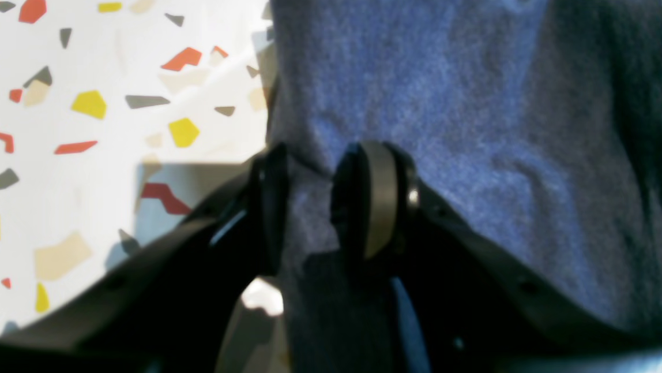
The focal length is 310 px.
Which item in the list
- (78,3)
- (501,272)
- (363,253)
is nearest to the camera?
(501,272)

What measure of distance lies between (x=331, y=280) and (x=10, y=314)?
0.111m

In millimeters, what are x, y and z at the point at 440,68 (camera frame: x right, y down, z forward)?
(45, -48, 129)

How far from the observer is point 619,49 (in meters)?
0.130

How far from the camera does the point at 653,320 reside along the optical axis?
0.115m

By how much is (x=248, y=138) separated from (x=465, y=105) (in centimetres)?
8.9

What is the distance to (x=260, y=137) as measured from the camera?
0.418ft

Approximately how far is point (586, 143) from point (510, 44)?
0.173ft

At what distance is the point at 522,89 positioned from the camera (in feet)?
0.439

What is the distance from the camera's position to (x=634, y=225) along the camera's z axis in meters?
0.123

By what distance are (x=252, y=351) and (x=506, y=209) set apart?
107mm

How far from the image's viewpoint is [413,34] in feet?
0.420

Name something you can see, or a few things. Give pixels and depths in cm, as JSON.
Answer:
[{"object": "cloth", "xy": [446, 91], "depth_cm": 12.8}]

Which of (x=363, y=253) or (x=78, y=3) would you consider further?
(x=78, y=3)

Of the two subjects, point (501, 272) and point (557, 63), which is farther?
point (557, 63)

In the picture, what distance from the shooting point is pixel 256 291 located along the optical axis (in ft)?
0.365

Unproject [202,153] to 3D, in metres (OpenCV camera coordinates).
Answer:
(-0.051, -0.013, 0.123)

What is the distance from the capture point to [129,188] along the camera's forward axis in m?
0.117
